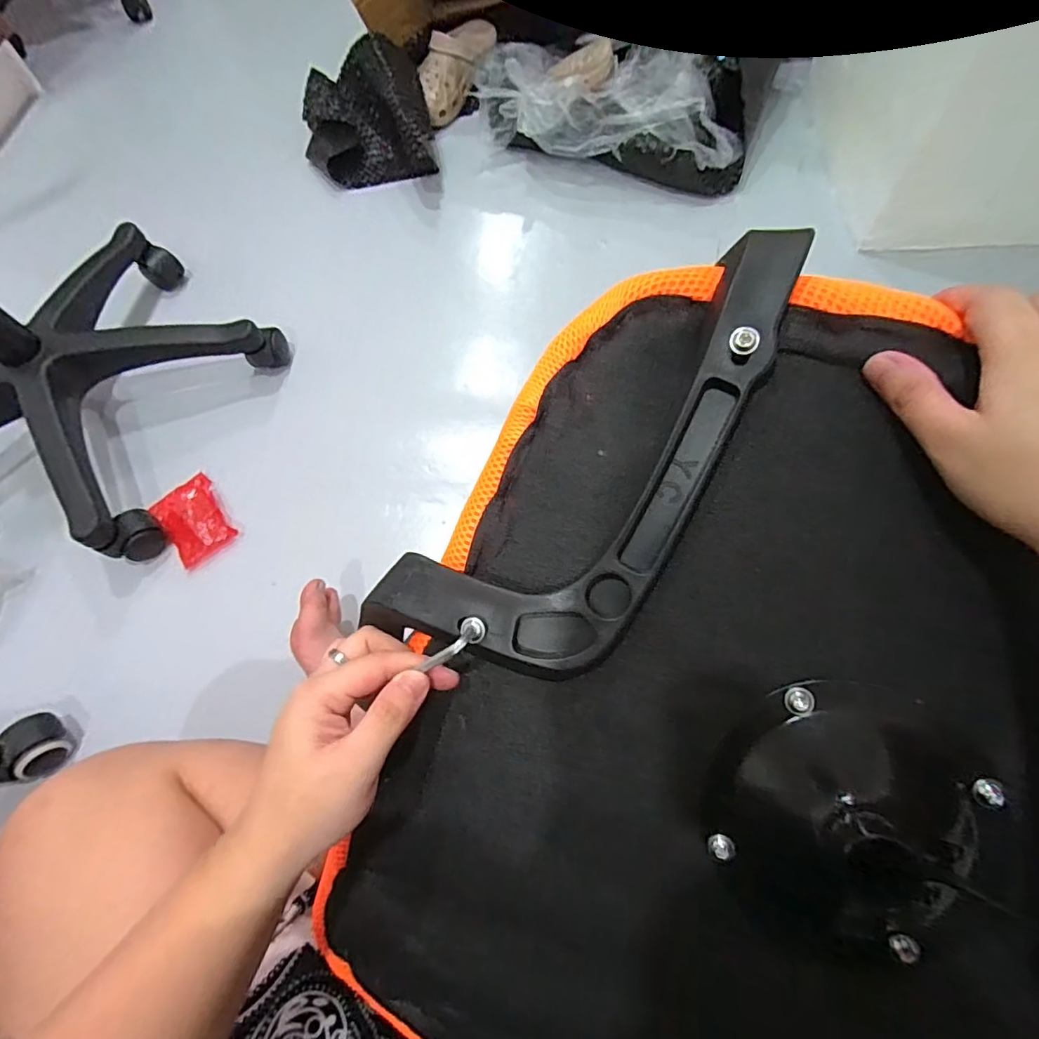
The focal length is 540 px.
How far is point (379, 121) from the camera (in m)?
0.850
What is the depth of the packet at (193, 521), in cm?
65.0
